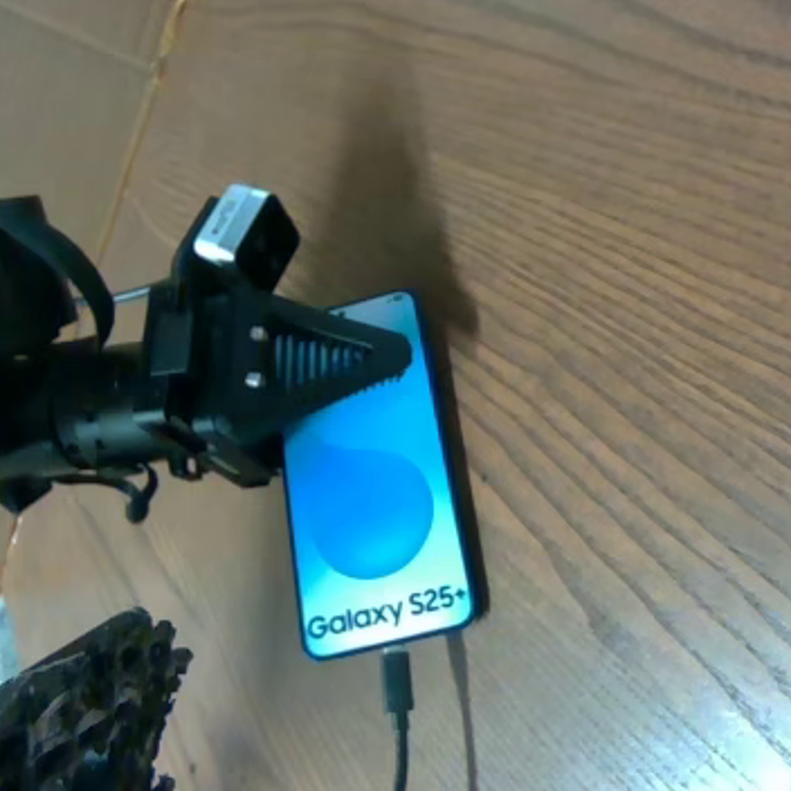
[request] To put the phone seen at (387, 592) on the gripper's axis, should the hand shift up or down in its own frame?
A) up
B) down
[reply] B) down
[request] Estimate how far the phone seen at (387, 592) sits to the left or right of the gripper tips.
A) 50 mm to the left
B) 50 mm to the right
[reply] A) 50 mm to the left
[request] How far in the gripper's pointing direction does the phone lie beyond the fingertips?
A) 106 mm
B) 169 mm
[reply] B) 169 mm
